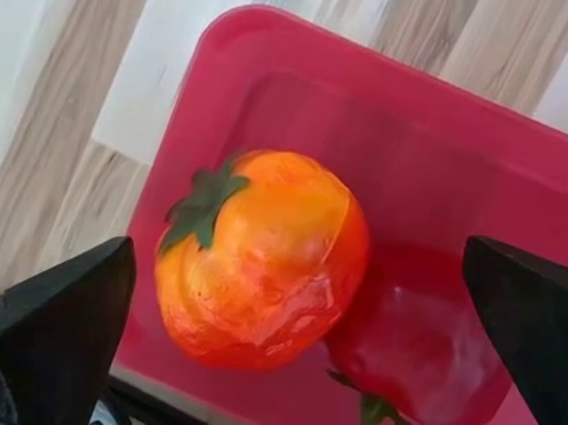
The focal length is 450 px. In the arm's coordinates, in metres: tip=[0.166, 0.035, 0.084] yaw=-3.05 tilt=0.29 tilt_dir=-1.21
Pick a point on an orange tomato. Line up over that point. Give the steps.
Orange tomato: pixel (256, 288)
Going straight down, the gripper lands at: (299, 245)
Gap right in the picture ~ -0.012 m
Gap up in the picture ~ -0.012 m
Picture right, in the arm's axes = (cos(yaw), sin(yaw)) = (cos(-3.05), sin(-3.05)) = (-0.996, -0.091)
Picture up, in the arm's axes = (-sin(yaw), cos(yaw)) = (0.091, -0.996)
Move = gap right * picture right + gap up * picture up = -0.012 * (-0.996, -0.091) + (-0.012) * (0.091, -0.996) = (0.011, 0.013) m
Goal = tip + move = (0.166, 0.035) + (0.011, 0.013) = (0.177, 0.048) m
Length of the move = sqrt(0.011**2 + 0.013**2) = 0.017 m
Lined up already (within 0.02 m)? 0.017 < 0.02, so yes
